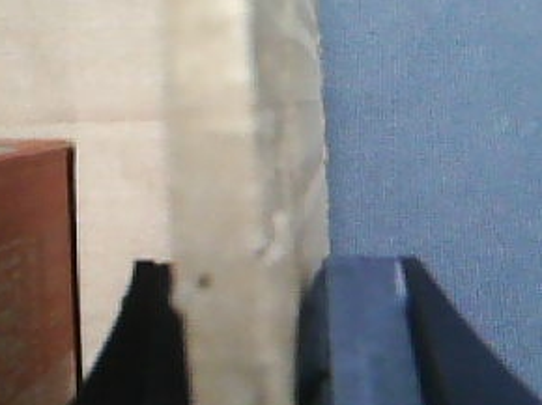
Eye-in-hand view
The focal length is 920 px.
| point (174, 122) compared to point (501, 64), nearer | point (174, 122) |
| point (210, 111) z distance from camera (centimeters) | 7.5 |
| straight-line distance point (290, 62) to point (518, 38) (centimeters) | 50.4 |
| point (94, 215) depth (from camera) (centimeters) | 26.1 |
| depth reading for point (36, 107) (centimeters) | 26.3 |
